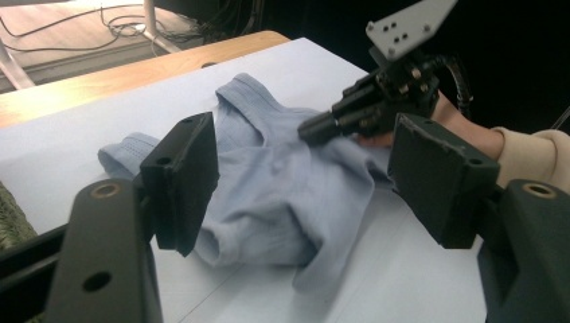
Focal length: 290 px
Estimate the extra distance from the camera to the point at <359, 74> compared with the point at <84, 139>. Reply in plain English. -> 0.27 metres more distance.
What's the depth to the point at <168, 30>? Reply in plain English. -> 1.95 metres or so.
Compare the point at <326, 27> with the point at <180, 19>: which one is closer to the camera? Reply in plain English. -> the point at <326, 27>
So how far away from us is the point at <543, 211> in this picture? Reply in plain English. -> The depth is 0.06 metres.
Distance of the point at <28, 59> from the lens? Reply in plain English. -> About 1.44 metres from the camera.
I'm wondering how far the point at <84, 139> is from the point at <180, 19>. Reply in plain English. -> They're about 2.11 metres apart.
